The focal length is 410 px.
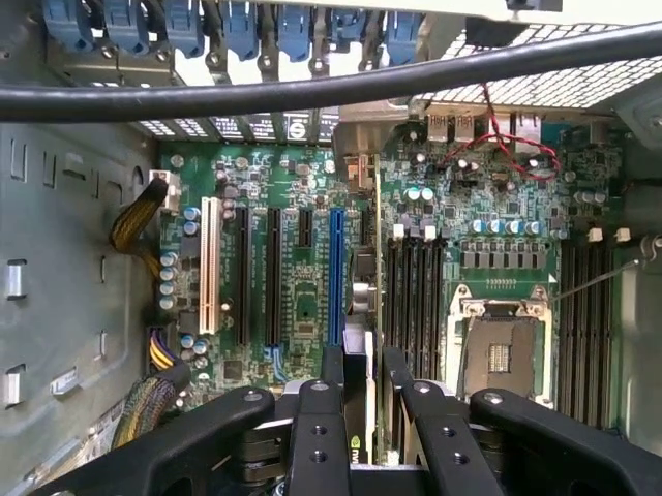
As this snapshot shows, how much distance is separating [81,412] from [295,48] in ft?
0.618

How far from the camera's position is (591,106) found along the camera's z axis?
0.800ft

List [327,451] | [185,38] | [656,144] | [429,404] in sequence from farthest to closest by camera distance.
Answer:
[656,144] → [185,38] → [429,404] → [327,451]

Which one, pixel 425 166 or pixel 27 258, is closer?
pixel 27 258

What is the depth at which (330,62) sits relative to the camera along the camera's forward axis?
0.166 m

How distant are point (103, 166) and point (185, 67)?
78mm

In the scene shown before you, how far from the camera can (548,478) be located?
0.090 metres

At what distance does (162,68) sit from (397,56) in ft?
0.302

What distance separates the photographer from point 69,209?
6.99 inches

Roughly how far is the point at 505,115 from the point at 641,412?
0.220 meters

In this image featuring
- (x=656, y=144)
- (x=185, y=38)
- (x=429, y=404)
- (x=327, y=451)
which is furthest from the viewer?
(x=656, y=144)

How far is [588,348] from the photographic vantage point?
0.286m

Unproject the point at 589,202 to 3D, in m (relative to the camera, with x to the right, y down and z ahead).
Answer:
(0.180, -0.035, 0.281)

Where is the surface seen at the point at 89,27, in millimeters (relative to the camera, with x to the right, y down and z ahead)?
(-89, -84, 149)

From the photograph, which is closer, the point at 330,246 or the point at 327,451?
the point at 327,451

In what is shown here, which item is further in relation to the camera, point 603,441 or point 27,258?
point 27,258

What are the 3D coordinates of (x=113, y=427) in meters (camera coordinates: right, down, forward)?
(-0.119, 0.096, 0.221)

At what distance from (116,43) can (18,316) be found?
0.349 feet

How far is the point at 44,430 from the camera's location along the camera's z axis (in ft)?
0.532

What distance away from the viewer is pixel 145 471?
0.074m

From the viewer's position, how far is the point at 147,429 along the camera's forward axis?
18.8 centimetres

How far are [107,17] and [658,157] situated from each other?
0.314m

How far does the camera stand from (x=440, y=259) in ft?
0.896
